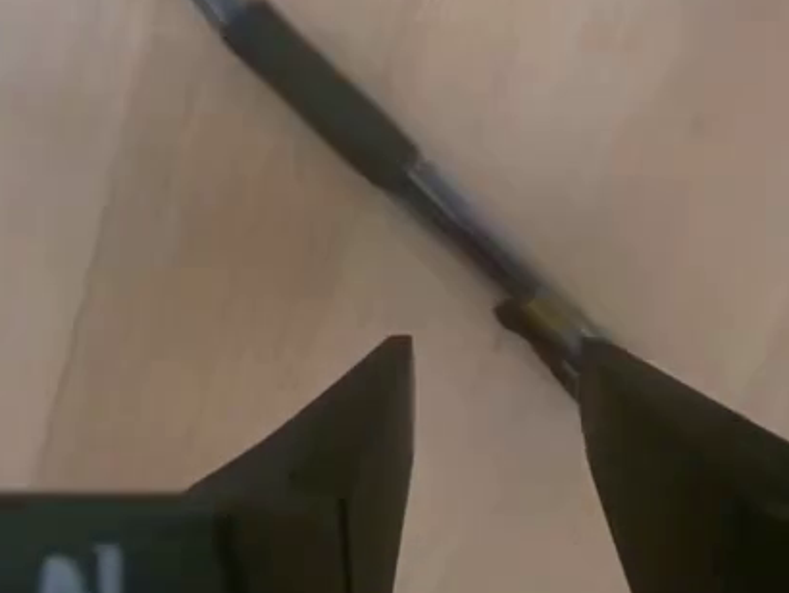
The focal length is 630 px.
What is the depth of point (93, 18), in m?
0.114
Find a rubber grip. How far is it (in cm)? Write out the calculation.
Pixel: (276, 51)
Edge pixels: (239, 15), (403, 172)
Span in the image = √((403 − 239)² + (172 − 15)²) = 227 px
Actual span ≈ 4.2 cm
Depth = focal length × actual span / span in the image = 630 × 4.2 / 227 = 11.7 cm
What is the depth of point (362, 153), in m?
0.122
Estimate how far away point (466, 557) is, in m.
0.144
